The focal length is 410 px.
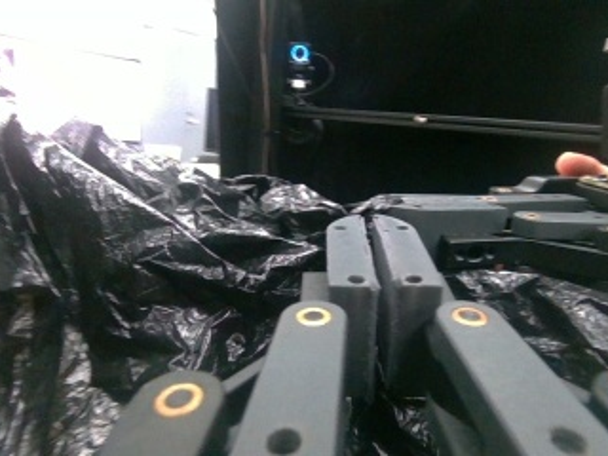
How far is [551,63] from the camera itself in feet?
3.310

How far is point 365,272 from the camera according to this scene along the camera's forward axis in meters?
0.085

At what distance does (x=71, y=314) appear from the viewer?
0.124 meters

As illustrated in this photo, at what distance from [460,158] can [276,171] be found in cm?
68.9

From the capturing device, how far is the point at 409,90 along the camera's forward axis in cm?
130.0

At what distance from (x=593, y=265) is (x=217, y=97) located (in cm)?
143.4

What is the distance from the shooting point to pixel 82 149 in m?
0.138

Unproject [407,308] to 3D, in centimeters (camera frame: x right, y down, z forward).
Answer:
(2.0, 1.6, 7.9)

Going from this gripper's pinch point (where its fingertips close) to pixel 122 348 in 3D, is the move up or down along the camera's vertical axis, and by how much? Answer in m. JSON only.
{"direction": "down", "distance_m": 0.027}

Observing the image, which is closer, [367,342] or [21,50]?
[367,342]

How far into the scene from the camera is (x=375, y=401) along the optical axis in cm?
8.5

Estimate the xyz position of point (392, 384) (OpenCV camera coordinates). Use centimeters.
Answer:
(1.8, 3.2, 8.3)

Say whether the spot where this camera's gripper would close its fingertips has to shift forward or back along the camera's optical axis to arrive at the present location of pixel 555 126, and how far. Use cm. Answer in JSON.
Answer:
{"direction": "forward", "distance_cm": 87.5}

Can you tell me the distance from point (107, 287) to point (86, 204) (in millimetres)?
25

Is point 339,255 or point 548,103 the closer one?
point 339,255

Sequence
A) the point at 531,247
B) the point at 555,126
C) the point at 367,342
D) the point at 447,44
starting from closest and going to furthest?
the point at 367,342 → the point at 531,247 → the point at 555,126 → the point at 447,44

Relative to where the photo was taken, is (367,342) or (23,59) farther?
(23,59)

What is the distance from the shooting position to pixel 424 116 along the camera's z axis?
3.960ft

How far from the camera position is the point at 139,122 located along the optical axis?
1811 mm

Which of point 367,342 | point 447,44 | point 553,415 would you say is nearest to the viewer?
point 553,415

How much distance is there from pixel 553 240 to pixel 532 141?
1.115m

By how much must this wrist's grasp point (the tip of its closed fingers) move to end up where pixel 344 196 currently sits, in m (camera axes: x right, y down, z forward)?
(0.141, -0.126, 1.448)

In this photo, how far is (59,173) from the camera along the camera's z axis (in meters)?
0.127

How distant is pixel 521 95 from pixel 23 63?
1.654 meters

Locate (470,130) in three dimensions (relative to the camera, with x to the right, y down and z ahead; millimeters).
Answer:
(465, -273, 1125)

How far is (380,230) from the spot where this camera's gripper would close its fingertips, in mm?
16

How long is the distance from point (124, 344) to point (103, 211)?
0.127ft
